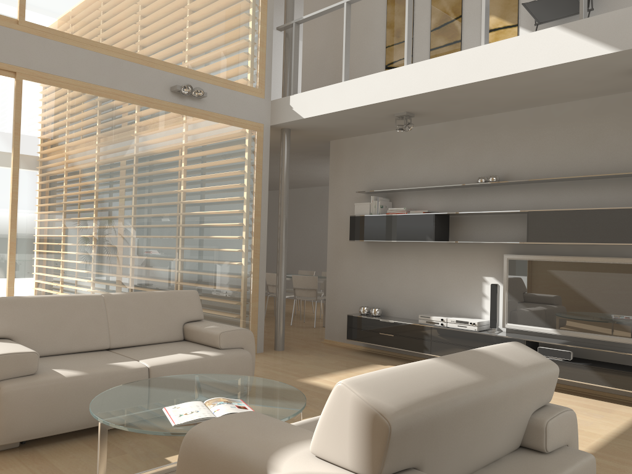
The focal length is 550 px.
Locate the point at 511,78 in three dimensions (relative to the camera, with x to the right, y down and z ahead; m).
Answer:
(1.62, -1.31, 4.54)

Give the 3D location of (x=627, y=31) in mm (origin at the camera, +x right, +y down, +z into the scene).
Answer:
(2184, -1439, 3839)

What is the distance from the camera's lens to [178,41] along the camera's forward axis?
5663 mm

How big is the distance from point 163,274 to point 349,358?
90.4 inches

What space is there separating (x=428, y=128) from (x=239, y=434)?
16.4ft

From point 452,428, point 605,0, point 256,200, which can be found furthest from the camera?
point 256,200

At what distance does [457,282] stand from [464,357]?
12.9 ft

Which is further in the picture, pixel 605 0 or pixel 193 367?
pixel 605 0

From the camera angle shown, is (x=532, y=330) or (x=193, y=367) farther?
(x=532, y=330)

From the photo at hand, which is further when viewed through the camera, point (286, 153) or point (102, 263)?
point (286, 153)

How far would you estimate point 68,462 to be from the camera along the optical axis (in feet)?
10.1

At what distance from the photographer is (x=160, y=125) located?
5.52m

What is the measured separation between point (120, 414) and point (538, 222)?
3.92 m

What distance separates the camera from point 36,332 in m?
3.84

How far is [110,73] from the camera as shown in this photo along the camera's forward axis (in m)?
5.14

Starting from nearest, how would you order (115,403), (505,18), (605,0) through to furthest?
(115,403) → (605,0) → (505,18)

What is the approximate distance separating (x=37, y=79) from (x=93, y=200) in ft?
3.67

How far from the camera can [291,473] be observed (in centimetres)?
167

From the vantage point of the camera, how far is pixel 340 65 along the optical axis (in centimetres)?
728

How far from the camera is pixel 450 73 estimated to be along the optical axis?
4.83 m

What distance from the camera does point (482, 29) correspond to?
4.68 metres

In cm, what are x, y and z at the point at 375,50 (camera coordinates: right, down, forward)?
(75, -234, 686)

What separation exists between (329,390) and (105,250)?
2.44 meters
